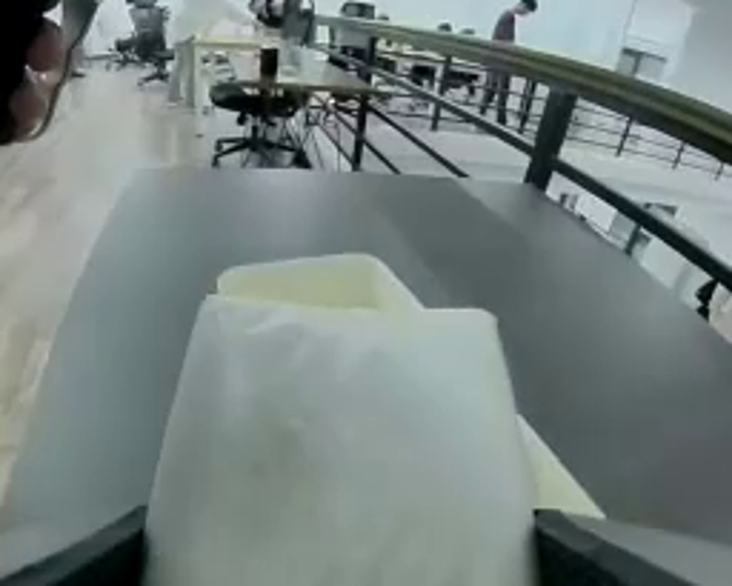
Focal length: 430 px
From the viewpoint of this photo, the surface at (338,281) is 33.2 cm away.
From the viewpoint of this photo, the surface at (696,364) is 48.9 cm away.
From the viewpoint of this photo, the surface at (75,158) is 290.0 cm away.
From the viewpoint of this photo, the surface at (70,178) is 261.2 cm away.
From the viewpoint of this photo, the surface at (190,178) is 69.3 cm away.
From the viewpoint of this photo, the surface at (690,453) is 36.1 cm away.
